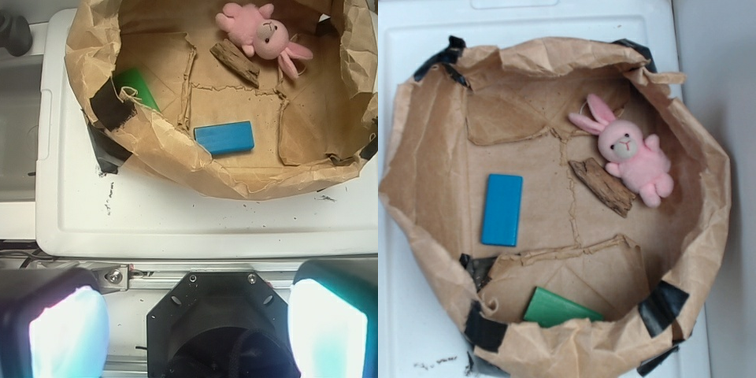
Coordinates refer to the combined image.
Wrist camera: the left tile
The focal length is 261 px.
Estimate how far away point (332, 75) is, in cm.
28.1
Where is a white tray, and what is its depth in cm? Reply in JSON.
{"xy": [206, 217], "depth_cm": 28.4}
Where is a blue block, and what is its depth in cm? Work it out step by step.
Position in the image: (223, 138)
Edge pixels: (222, 124), (226, 154)
Apparent size = sqrt((226 - 222)**2 + (154 - 124)**2) = 30 px
True size ~ 3.2 cm
Distance = focal length * true size / apparent size = 261 * 3.2 / 30 = 27.8 cm
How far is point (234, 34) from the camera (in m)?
0.276
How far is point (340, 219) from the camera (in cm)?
27.9
